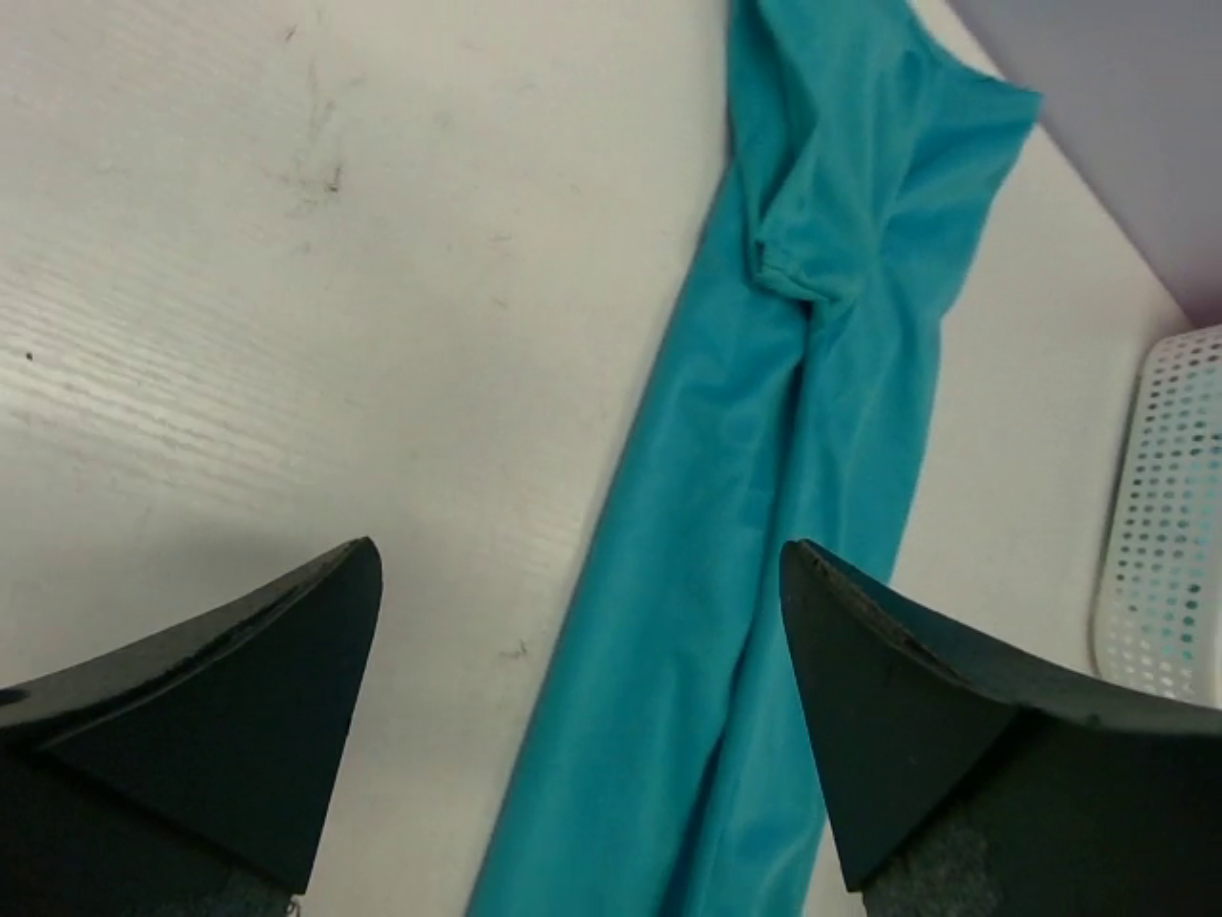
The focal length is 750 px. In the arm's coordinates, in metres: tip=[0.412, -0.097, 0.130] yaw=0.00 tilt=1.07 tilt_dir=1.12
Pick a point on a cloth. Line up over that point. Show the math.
Cloth: at (663, 793)
Where the gripper would land: (376, 525)
Error right in the image ≈ 0.115 m
Error up in the image ≈ -0.110 m
Image right, in the arm's axes = (cos(yaw), sin(yaw)) = (cos(0.00), sin(0.00)) = (1.000, 0.000)
Image up, in the arm's axes = (-sin(yaw), cos(yaw)) = (0.000, 1.000)
Move = error right * image right + error up * image up = 0.115 * (1.000, 0.000) + (-0.110) * (0.000, 1.000) = (0.115, -0.110) m
New position = tip + move = (0.412, -0.097) + (0.115, -0.110) = (0.527, -0.207) m
Length of the move = sqrt(0.115^2 + (-0.110)^2) = 0.159 m
Lined up to begin with (within 0.02 m)? 0.159 >= 0.02, so no
